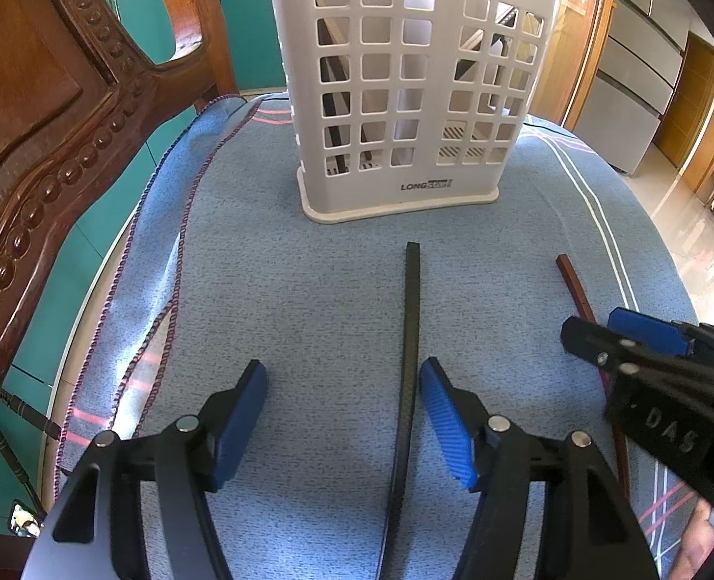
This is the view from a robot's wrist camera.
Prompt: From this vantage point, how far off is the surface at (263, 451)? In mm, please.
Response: 105 mm.

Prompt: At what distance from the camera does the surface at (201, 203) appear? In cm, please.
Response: 16.3 cm.

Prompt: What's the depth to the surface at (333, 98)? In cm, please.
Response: 11.7 cm.

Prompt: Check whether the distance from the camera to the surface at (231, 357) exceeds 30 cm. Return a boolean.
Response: False

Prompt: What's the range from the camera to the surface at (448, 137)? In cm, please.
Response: 14.6 cm.

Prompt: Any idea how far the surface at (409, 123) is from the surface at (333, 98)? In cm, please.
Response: 4.1 cm.

